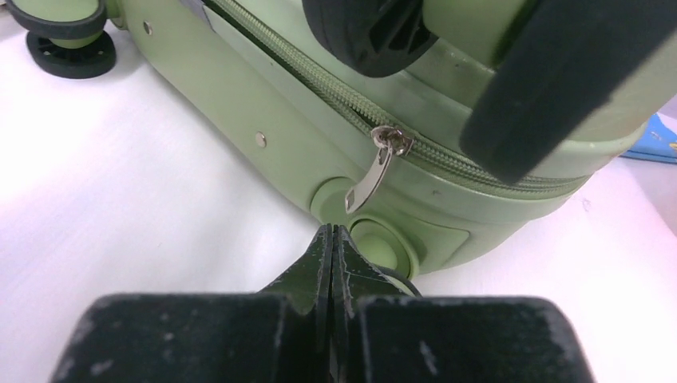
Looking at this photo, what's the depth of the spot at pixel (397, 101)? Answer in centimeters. Its depth is about 12.5 centimeters.
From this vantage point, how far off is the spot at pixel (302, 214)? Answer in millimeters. Estimated at 230 millimeters.
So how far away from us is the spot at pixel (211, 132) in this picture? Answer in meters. 0.253 meters or so.
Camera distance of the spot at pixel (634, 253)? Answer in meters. It's 0.302 meters away.
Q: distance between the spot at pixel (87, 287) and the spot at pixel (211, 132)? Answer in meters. 0.129 meters
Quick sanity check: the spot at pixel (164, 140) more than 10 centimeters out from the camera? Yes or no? Yes
